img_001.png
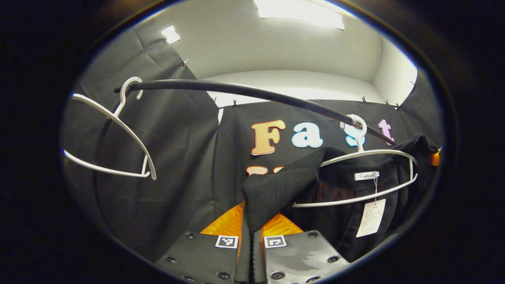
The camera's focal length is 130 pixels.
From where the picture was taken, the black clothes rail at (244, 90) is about 6.8 in away.
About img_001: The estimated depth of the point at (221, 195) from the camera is 34.0 in.
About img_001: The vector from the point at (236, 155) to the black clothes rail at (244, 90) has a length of 34.3 in.
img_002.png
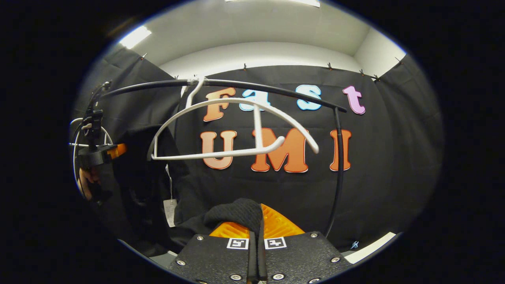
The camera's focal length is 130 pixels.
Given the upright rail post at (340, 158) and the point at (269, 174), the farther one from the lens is the point at (269, 174).
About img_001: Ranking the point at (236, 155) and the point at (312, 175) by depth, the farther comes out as the point at (236, 155).
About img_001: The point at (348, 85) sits 48.7 in from the camera.
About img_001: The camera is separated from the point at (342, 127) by 8.6 in.
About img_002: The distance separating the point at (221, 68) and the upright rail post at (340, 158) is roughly 56.7 in.
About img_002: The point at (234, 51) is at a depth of 46.3 in.
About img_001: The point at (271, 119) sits 41.8 in from the camera.
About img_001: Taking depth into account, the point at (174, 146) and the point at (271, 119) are 31.4 in apart.
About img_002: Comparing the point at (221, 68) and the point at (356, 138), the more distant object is the point at (221, 68).
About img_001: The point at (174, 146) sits 26.7 in from the camera.
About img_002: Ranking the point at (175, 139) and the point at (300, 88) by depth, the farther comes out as the point at (175, 139).
